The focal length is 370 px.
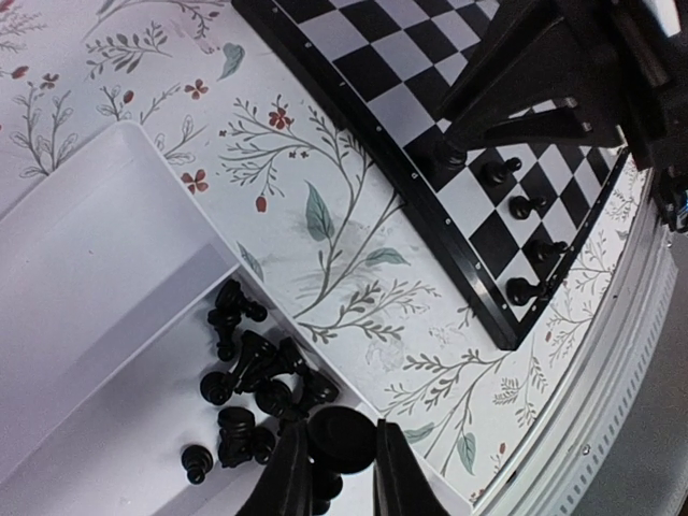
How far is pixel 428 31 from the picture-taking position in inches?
8.41

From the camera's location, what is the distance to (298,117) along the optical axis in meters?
0.193

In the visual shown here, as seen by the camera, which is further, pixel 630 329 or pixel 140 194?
pixel 630 329

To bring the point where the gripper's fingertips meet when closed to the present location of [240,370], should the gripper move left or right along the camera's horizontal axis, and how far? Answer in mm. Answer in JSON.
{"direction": "left", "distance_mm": 45}

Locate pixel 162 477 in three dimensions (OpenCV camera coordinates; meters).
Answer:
(-0.089, 0.112, 0.144)

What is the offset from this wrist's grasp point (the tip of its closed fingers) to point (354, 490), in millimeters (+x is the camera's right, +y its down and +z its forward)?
(7, 80, 81)

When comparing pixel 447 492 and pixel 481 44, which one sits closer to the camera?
pixel 481 44

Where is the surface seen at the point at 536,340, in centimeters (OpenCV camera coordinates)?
(14.0, 6.2, 23.1)

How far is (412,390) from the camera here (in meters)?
0.196

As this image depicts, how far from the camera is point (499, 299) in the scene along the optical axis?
202mm

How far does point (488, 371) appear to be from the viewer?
214mm

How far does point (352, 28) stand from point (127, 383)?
0.230m

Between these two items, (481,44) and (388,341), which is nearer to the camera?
(481,44)

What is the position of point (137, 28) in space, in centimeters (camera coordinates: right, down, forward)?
(-12.1, -13.3, 16.7)

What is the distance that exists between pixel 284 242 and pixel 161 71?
0.120 meters

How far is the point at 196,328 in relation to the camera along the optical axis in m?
0.161

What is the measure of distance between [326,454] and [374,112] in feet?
0.553

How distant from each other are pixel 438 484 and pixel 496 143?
0.195 meters

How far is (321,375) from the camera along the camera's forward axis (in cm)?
16.9

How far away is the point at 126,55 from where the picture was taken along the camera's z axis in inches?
6.46

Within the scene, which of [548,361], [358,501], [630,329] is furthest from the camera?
[630,329]

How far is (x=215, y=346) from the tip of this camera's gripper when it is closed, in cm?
9.2

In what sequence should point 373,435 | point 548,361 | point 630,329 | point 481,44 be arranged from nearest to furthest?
point 373,435 < point 481,44 < point 548,361 < point 630,329

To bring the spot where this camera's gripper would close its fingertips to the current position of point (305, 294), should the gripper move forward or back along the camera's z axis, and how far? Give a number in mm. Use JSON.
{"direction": "forward", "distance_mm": 89}

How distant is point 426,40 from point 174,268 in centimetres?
20.7

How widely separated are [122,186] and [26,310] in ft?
0.264

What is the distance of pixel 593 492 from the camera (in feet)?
0.801
